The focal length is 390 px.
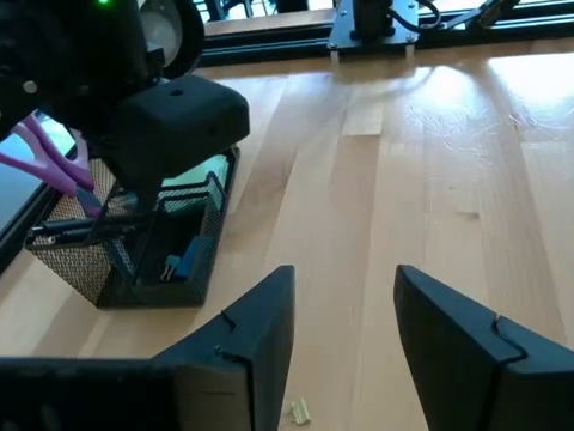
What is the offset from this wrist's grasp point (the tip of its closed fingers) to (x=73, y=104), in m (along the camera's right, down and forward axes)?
(-0.125, -0.078, 0.095)

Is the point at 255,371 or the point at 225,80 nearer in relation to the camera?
the point at 255,371

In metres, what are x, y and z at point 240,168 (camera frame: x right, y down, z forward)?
(-0.053, -0.054, 0.451)

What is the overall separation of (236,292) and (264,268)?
0.03 meters

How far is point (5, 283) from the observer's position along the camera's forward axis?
404 millimetres

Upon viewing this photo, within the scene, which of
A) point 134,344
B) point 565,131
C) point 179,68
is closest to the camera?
point 134,344

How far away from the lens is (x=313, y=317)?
1.005ft

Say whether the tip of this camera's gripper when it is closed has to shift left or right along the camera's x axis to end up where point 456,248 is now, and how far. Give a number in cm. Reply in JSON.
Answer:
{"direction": "right", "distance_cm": 12.9}

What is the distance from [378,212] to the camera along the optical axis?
36.4 centimetres

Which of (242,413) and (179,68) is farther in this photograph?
(179,68)

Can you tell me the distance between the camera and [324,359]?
0.28 meters

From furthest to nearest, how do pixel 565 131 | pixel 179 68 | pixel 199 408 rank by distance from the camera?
pixel 179 68 → pixel 565 131 → pixel 199 408

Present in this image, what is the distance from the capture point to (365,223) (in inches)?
14.12

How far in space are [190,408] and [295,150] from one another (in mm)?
425

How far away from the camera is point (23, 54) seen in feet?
0.56

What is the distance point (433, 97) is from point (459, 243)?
0.724ft

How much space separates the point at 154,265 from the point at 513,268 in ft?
1.01

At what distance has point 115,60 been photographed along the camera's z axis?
20.2cm

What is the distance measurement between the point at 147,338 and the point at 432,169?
309mm

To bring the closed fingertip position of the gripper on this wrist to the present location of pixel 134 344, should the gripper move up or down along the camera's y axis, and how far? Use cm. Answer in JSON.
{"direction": "down", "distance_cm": 8.7}

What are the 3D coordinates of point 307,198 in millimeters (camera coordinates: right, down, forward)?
(22, -18, 396)

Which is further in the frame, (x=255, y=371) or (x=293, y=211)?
(x=293, y=211)

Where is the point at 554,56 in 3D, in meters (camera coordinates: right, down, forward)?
(0.334, -0.198, 0.468)

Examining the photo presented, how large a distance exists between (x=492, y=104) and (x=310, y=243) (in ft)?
0.90

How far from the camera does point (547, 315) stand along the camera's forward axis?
0.27 metres

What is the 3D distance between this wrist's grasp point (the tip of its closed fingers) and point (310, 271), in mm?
230

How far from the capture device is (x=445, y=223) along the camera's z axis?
13.37 inches
